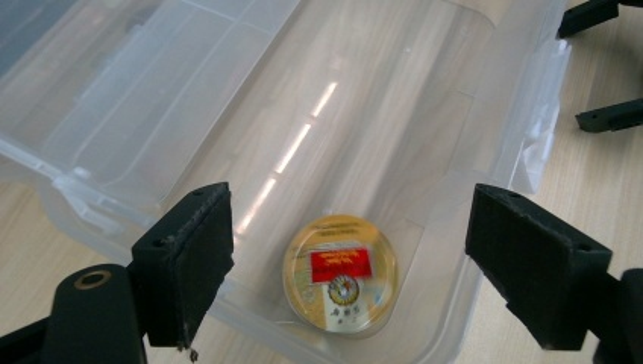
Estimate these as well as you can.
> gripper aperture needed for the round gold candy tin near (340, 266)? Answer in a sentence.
Measured across, the round gold candy tin near (340, 266) comes to 0.07 metres.
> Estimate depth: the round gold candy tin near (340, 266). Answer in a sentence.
The range from the camera to the round gold candy tin near (340, 266) is 0.20 metres.
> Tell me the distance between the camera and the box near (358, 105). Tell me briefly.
The box near (358, 105) is at a depth of 0.27 metres.
